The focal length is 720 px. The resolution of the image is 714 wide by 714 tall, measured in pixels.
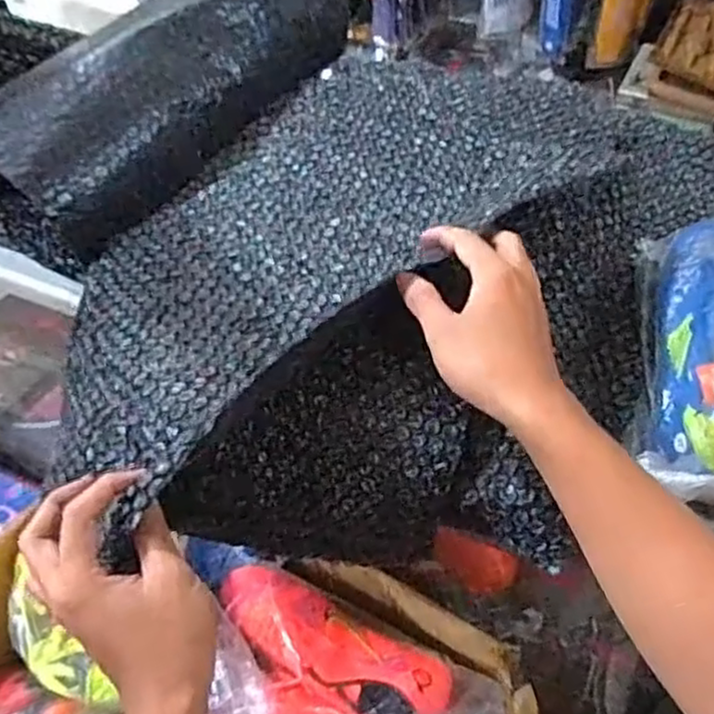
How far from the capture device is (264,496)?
574 millimetres

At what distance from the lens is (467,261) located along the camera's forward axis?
48.0 centimetres

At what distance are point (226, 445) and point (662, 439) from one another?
0.321 m

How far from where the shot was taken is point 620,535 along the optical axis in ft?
1.292

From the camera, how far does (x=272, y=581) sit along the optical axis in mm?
756

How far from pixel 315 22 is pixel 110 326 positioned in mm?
419

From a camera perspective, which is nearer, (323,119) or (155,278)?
(155,278)

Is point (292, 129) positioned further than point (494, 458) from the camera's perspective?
Yes

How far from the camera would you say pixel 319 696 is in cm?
69.7

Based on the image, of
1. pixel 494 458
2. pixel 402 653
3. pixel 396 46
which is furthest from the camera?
pixel 396 46

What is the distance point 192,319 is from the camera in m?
0.574

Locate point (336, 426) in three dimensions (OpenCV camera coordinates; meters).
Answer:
(-0.011, 0.052, 0.537)

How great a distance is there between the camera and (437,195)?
0.628 metres

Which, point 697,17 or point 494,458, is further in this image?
point 697,17

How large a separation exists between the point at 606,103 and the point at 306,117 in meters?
1.548

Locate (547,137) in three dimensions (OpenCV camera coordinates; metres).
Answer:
(0.184, -0.206, 0.667)

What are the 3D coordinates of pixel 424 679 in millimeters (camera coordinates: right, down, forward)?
(69, 313, 690)

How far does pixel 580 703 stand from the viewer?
112.7cm

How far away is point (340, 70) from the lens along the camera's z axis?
0.783m

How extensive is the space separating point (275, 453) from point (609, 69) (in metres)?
1.795

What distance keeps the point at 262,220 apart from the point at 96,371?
184mm

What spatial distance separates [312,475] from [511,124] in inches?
15.23

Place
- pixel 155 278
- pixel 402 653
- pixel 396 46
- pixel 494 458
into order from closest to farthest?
pixel 494 458
pixel 155 278
pixel 402 653
pixel 396 46
